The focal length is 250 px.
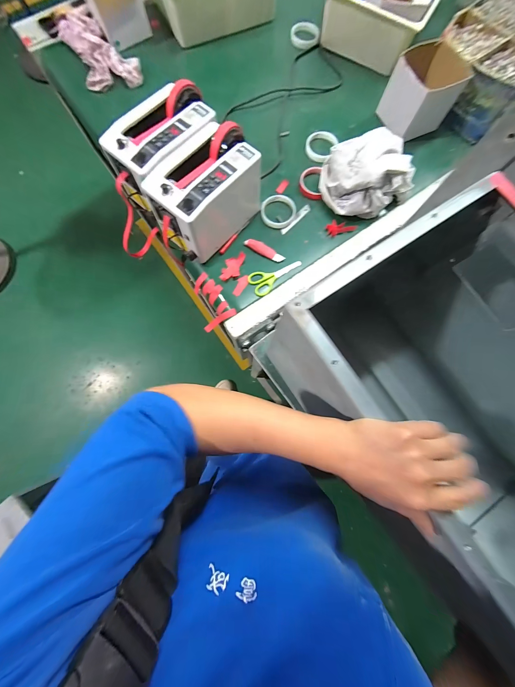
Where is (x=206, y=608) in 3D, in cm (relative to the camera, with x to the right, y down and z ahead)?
(-3.2, 16.7, 15.5)

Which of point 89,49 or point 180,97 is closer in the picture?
point 180,97

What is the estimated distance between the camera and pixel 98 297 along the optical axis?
1.348 metres

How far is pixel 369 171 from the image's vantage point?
54.1cm

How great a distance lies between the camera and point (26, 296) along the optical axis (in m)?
1.349

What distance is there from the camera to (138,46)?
29.15 inches

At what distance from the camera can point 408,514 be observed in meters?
0.230

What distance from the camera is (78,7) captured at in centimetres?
71.6

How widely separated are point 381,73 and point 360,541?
3.971 ft

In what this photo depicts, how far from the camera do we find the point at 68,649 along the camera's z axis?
0.361 feet

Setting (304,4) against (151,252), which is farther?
(151,252)

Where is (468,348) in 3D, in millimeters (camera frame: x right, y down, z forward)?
(393, 10, 457)

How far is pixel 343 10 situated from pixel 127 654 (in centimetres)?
123.2

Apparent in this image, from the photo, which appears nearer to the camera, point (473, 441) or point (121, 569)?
point (121, 569)

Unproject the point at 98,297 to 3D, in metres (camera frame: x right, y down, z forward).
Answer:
(-0.873, -0.251, 1.349)

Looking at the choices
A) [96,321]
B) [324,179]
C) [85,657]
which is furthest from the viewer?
[96,321]

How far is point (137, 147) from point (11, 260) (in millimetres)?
1481

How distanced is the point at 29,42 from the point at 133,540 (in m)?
1.330

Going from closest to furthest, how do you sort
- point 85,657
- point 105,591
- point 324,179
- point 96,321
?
point 85,657, point 105,591, point 324,179, point 96,321

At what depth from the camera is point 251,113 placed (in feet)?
2.206

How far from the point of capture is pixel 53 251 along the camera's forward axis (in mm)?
1350

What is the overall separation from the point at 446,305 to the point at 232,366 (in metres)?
1.038

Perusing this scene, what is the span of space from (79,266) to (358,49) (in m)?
1.440
